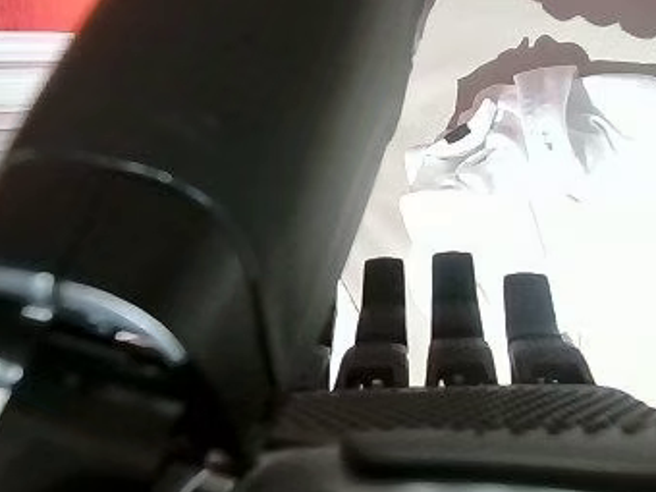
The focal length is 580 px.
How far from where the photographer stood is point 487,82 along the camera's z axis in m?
0.436

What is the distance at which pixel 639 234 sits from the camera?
0.298 metres

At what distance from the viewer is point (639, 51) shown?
0.328 m

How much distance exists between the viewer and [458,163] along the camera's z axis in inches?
13.38

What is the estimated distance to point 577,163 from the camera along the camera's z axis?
0.298 meters

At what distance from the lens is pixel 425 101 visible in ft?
1.672

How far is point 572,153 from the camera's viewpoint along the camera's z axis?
0.300 meters
